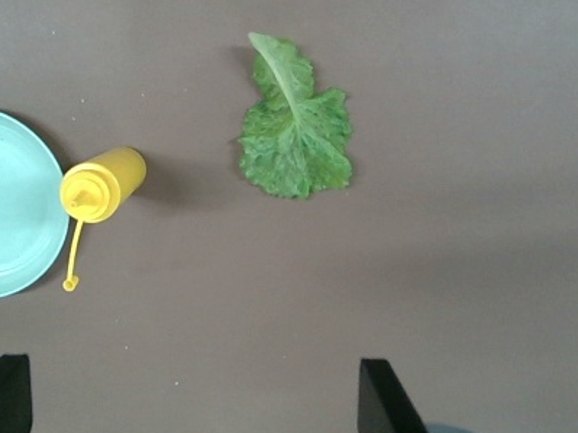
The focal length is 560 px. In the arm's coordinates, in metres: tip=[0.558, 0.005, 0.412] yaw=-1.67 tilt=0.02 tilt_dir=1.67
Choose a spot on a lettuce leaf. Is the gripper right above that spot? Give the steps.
Lettuce leaf: at (296, 135)
Spot straight below the gripper: (230, 177)
Offset right in the image ≈ 0.064 m
Offset up in the image ≈ 0.044 m
Image right, in the arm's axes = (cos(yaw), sin(yaw)) = (cos(-1.67), sin(-1.67)) = (-0.099, -0.995)
Image up, in the arm's axes = (-sin(yaw), cos(yaw)) = (0.995, -0.099)
Move = offset right * image right + offset up * image up = 0.064 * (-0.099, -0.995) + 0.044 * (0.995, -0.099) = (0.037, -0.068) m
New position = tip + move = (0.558, 0.005) + (0.037, -0.068) = (0.595, -0.063) m
Length of the move = sqrt(0.037^2 + (-0.068)^2) = 0.077 m
Lined up (within 0.02 m)? 0.077 >= 0.02, so no
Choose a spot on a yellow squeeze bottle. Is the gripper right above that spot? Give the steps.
Yellow squeeze bottle: at (99, 183)
Spot straight below the gripper: (230, 177)
Offset right in the image ≈ -0.096 m
Offset up in the image ≈ 0.017 m
Image right, in the arm's axes = (cos(yaw), sin(yaw)) = (cos(-1.67), sin(-1.67)) = (-0.099, -0.995)
Image up, in the arm's axes = (-sin(yaw), cos(yaw)) = (0.995, -0.099)
Move = offset right * image right + offset up * image up = -0.096 * (-0.099, -0.995) + 0.017 * (0.995, -0.099) = (0.026, 0.094) m
New position = tip + move = (0.558, 0.005) + (0.026, 0.094) = (0.584, 0.099) m
Length of the move = sqrt(0.026^2 + 0.094^2) = 0.098 m
Lined up (within 0.02 m)? 0.098 >= 0.02, so no
